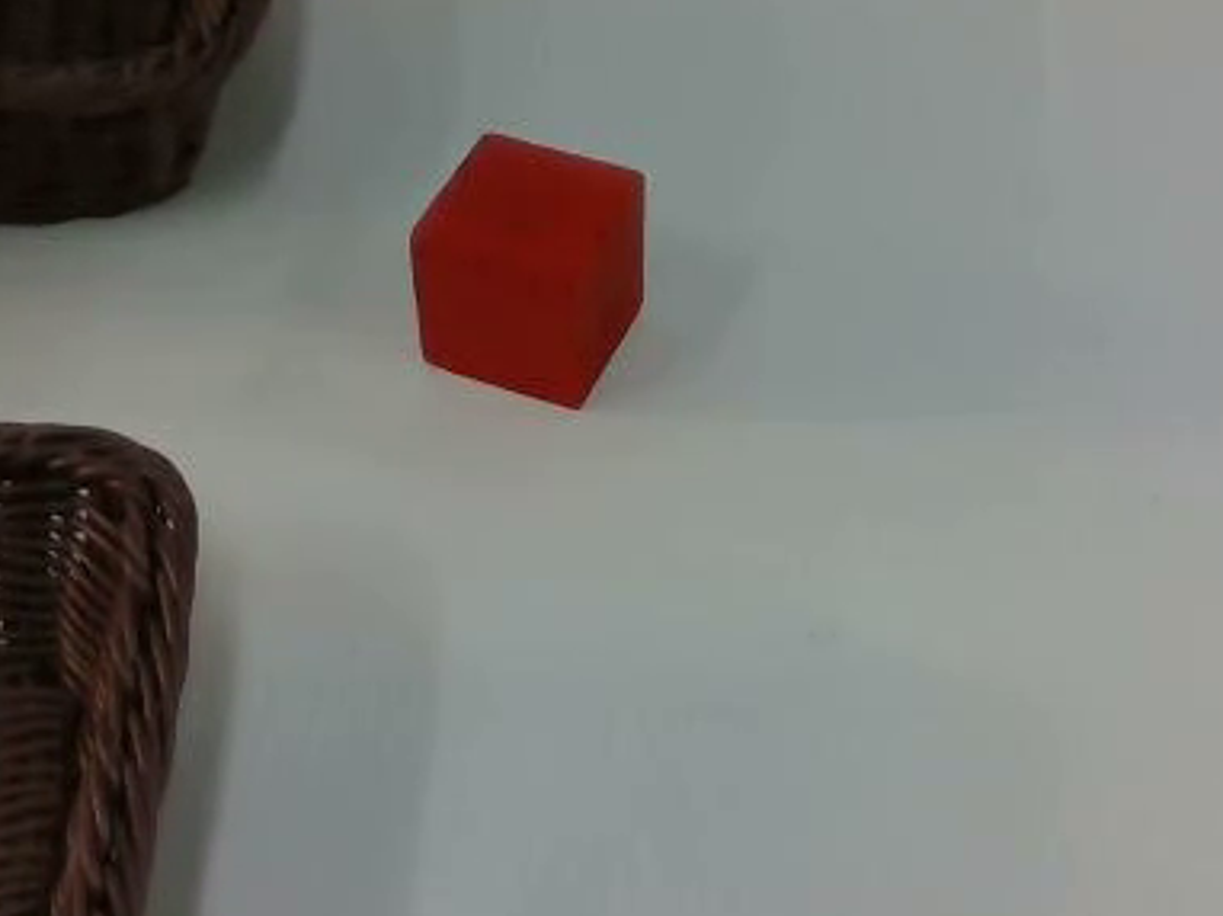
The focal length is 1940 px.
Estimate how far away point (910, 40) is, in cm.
64.5
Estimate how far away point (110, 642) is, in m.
0.42
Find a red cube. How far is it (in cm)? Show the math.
Pixel: (529, 248)
Edges: (498, 381), (557, 151)
Apparent size = √((557 − 498)² + (381 − 151)²) = 237 px
Actual size ≈ 6.4 cm
Depth = focal length × actual size / apparent size = 1940 × 6.4 / 237 = 52.4 cm
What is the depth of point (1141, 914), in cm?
43.2
